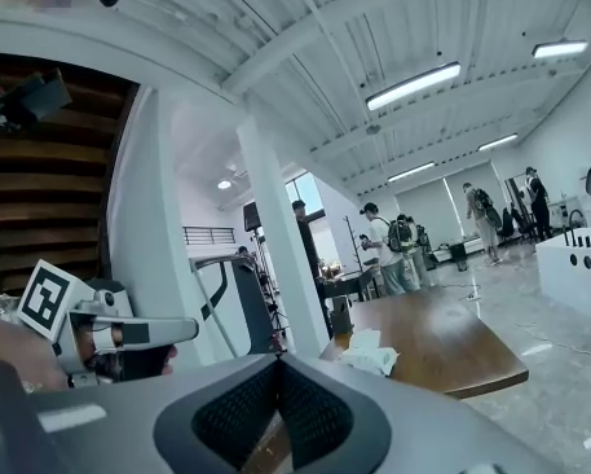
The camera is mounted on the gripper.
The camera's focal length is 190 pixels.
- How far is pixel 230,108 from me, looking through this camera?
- 1583 mm
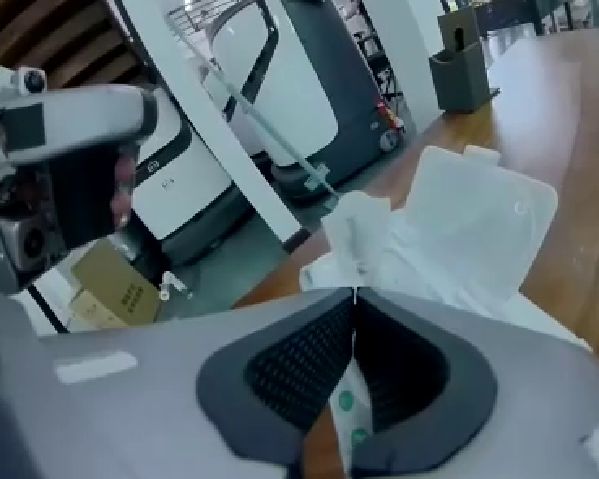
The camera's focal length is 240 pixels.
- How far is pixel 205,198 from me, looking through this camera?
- 1466 mm
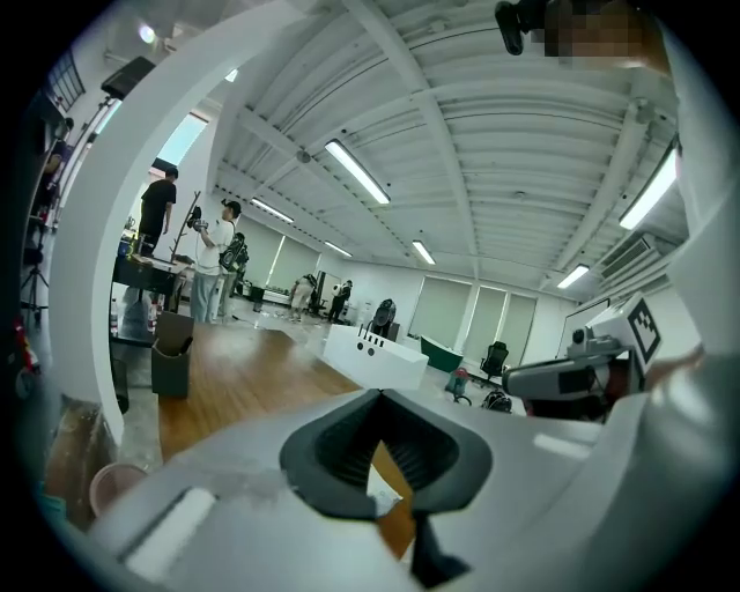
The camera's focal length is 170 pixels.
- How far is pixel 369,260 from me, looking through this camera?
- 4836 mm
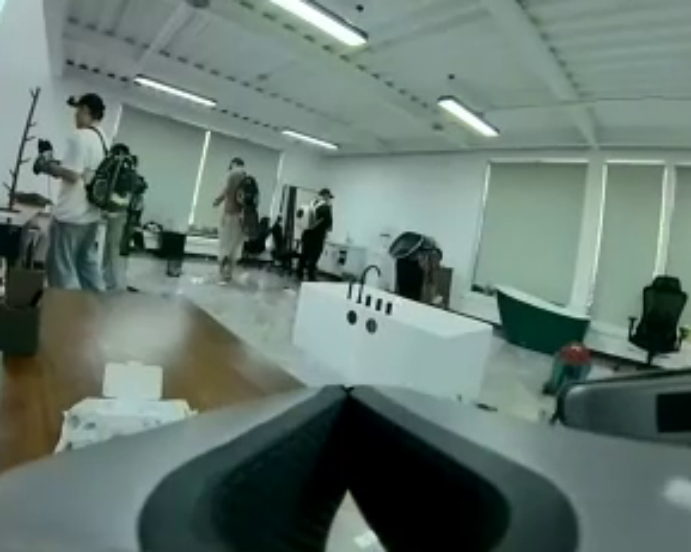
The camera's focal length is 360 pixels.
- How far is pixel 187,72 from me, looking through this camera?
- 3828 mm
